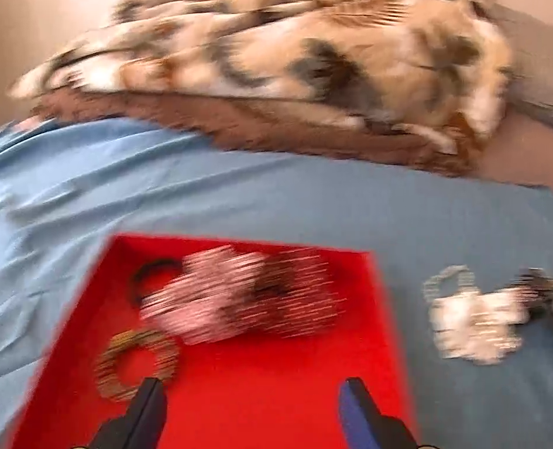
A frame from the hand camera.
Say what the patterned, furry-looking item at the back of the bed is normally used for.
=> It looks like a blanket, which is normally used for keeping warm.
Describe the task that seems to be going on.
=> The gripper seems to be sorting or moving hair accessories into or out of a tray.
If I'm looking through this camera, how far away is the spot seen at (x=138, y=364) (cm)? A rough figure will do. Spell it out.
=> twenty-three centimetres
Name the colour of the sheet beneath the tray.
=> The sheet is blue.
